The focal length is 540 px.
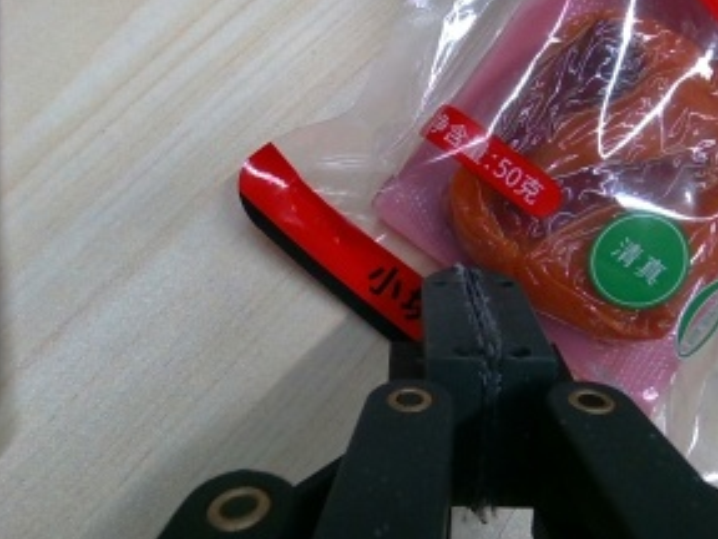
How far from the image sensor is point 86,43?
12.8 centimetres

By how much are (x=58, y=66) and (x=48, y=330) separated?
5.9 cm

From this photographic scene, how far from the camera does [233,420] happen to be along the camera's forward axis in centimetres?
10.7

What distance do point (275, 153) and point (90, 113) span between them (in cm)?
4.1

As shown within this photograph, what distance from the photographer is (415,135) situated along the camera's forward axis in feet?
0.414

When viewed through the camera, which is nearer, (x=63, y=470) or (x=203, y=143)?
(x=63, y=470)

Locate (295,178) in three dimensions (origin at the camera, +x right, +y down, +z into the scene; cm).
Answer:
(-1.3, -1.9, 11.6)

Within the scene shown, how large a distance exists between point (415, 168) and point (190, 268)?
5.2 centimetres

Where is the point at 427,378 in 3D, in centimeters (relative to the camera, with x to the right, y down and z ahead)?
(0.9, 1.5, 7.3)

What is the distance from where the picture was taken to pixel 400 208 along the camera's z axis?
118 mm

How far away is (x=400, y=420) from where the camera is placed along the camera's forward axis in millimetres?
63

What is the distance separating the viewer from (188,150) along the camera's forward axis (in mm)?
123

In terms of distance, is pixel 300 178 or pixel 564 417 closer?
pixel 564 417

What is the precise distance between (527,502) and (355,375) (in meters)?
0.045

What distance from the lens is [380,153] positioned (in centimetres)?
12.6

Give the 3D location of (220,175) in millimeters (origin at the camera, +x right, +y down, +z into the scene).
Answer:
(-30, -20, 121)

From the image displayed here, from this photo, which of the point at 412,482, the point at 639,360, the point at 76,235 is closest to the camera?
the point at 412,482

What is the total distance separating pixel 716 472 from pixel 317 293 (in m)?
0.095

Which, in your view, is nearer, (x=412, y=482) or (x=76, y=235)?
(x=412, y=482)

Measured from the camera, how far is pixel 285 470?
10.5 centimetres

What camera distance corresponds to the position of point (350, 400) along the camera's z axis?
0.358 ft

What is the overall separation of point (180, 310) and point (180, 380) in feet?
0.045

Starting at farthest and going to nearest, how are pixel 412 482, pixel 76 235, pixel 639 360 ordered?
pixel 76 235, pixel 639 360, pixel 412 482
